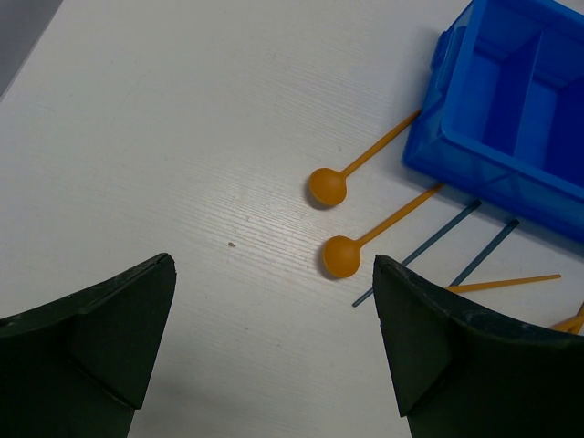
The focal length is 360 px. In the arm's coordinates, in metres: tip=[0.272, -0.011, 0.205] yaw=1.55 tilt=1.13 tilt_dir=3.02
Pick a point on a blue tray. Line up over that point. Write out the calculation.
Blue tray: pixel (497, 132)
Where the gripper would land: (237, 288)
Offset right in the image ≈ 0.278 m
Offset up in the image ≈ 0.169 m
Image right, in the arm's axes = (cos(yaw), sin(yaw)) = (cos(1.55), sin(1.55)) = (0.021, 1.000)
Image up, in the arm's axes = (-sin(yaw), cos(yaw)) = (-1.000, 0.021)
Move = offset right * image right + offset up * image up = 0.278 * (0.021, 1.000) + 0.169 * (-1.000, 0.021) = (-0.163, 0.282) m
Goal = tip + move = (0.272, -0.011) + (-0.163, 0.282) = (0.109, 0.271) m
Length of the move = sqrt((-0.163)^2 + 0.282^2) = 0.326 m
Already lined up (within 0.02 m)? 0.326 >= 0.02, so no
